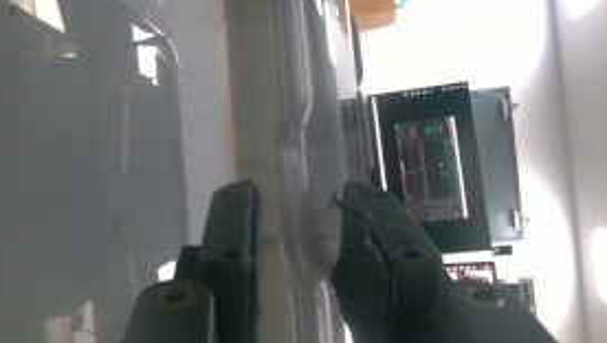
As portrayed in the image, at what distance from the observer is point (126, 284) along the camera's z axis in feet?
0.688

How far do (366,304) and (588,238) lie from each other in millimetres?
4405

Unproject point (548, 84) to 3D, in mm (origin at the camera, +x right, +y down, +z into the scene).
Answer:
(1923, -682, 4000)

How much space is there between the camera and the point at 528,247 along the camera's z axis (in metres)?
4.015

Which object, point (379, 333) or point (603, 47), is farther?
point (603, 47)

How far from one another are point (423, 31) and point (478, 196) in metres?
2.712

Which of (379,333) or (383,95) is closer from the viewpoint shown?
(379,333)

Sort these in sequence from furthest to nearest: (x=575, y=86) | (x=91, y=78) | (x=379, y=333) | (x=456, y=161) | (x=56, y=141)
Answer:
(x=575, y=86), (x=456, y=161), (x=91, y=78), (x=56, y=141), (x=379, y=333)

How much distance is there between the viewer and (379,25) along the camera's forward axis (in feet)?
13.337

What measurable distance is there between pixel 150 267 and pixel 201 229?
6.9 cm

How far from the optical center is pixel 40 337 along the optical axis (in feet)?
0.499

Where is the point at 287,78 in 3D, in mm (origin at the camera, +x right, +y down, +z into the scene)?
(-3, -18, 94)

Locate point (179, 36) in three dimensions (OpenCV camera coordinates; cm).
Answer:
(-8.0, -8.7, 30.4)

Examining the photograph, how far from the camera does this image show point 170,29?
29.2 centimetres

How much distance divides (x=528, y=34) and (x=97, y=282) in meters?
4.400

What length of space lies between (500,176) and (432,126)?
8.460 ft

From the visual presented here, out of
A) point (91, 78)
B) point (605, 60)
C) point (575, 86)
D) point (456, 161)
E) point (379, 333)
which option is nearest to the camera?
point (379, 333)

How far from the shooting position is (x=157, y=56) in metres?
0.269

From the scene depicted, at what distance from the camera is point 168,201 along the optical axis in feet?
0.864

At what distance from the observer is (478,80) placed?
13.250 feet

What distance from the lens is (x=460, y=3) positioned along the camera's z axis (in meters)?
4.059

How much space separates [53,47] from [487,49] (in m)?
4.264
